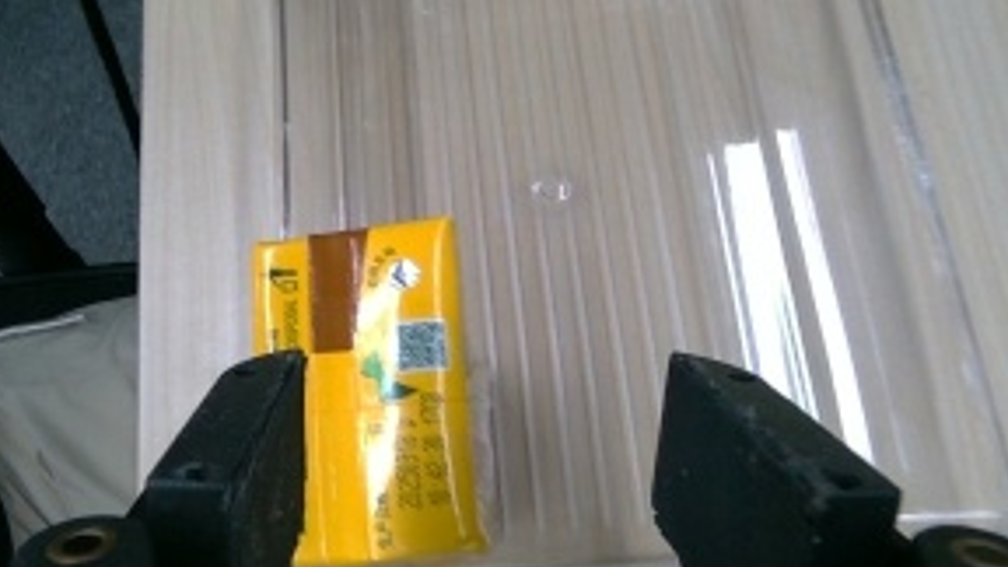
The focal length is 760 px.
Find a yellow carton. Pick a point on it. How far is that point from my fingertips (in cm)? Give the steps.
Where the fingertips would meet: pixel (469, 394), depth ~ 11.2 cm
Yellow carton: pixel (362, 288), depth ~ 14.3 cm
Ahead = object depth - fingertip depth = 14.3 - 11.2 = 3.1 cm
Right of the fingertips ~ -1.8 cm
Down from the fingertips ~ -1.8 cm
Distance = sqrt(ahead**2 + right**2 + down**2) = sqrt(3.1**2 + (-1.8)**2 + (-1.8)**2) = 4.0 cm
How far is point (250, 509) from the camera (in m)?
0.07
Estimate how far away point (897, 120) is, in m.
0.26
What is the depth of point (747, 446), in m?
0.08
